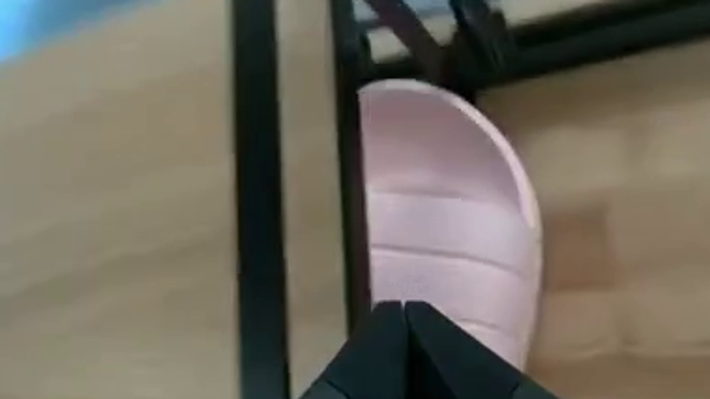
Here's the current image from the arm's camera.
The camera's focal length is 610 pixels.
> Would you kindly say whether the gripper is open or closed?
It looks closed
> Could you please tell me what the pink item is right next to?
A black bar
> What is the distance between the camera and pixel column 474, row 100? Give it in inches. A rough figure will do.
~12 inches
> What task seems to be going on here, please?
The gripper seems to be handling or reaching for a pink slipper beside a black rack.
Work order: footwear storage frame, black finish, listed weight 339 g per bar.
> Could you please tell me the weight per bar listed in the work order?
339 g
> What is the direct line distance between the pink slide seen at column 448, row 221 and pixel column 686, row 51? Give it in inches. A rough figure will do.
~5 inches
